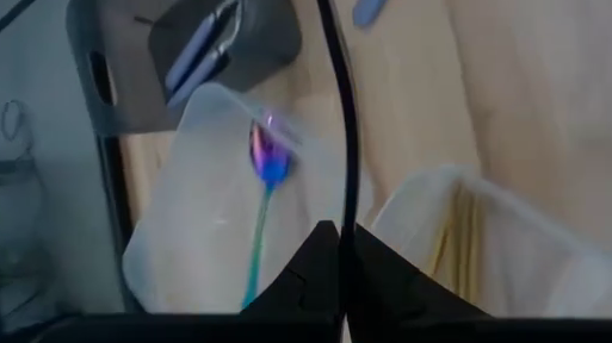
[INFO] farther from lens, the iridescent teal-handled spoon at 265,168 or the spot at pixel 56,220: spot at pixel 56,220
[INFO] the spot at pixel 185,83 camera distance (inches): 15.0
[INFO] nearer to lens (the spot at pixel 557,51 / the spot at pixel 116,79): spot at pixel 557,51
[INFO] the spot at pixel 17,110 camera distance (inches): 91.3
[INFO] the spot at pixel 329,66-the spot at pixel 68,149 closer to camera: spot at pixel 329,66
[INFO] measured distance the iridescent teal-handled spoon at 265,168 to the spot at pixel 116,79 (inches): 7.2
